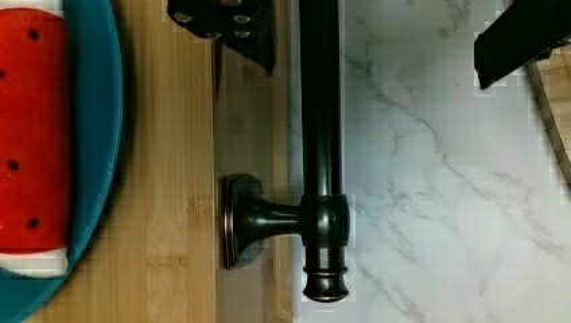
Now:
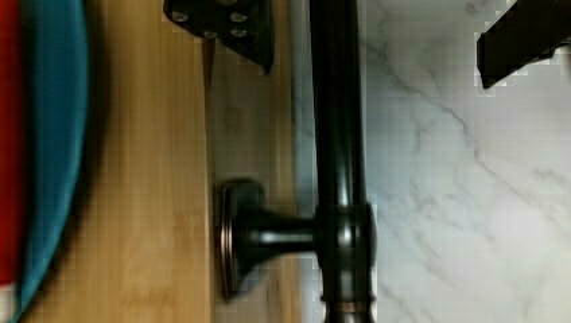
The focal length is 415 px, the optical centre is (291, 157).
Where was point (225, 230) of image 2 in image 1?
[227, 214]
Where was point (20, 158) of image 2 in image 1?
[70, 152]
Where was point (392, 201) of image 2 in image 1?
[372, 196]
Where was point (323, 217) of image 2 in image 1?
[306, 204]
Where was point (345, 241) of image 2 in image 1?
[323, 223]
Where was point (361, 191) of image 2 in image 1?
[339, 184]
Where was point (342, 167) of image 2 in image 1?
[323, 163]
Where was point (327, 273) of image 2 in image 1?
[309, 251]
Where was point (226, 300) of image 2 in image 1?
[228, 269]
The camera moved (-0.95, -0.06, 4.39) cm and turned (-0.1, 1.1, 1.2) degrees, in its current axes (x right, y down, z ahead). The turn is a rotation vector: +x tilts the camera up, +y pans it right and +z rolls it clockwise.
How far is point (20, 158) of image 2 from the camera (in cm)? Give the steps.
Match in image 1: (70, 152)
Lens distortion: small
With the camera's turn undone = (70, 152) rotated by (0.1, -1.1, -1.2) degrees = (60, 156)
Shift in x = 60 - 20 = 40 px
Pixels from centre = 60 - 291 = -231 px
Depth = (focal length * move right - pixels from centre * move ahead) / shift = (415 * (-0.95) - (-231) * 4.39) / 40 = (-394.25 - (-1014.09)) / 40 = 619.84 / 40 = 15.5 cm
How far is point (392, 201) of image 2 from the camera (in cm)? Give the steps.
Match in image 1: (372, 196)
Lens distortion: small
With the camera's turn undone = (372, 196) rotated by (0.1, -1.1, -1.2) degrees = (365, 194)
Shift in x = 365 - 392 = -27 px
Pixels from centre = 365 - 291 = 74 px
Depth = (focal length * move right - pixels from centre * move ahead) / shift = (415 * (-0.95) - 74 * 4.39) / (-27) = (-394.25 - 324.86) / (-27) = -719.11 / (-27) = 26.6 cm
